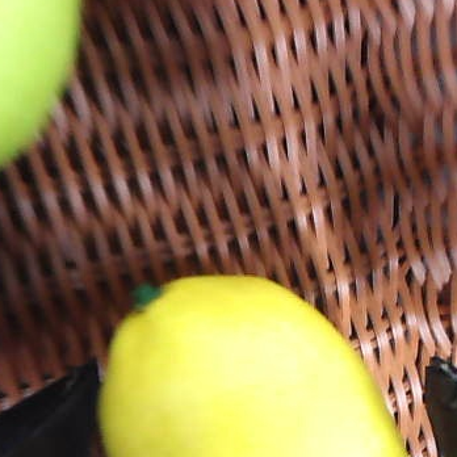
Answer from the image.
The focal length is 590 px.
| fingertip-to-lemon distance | 1 in. |
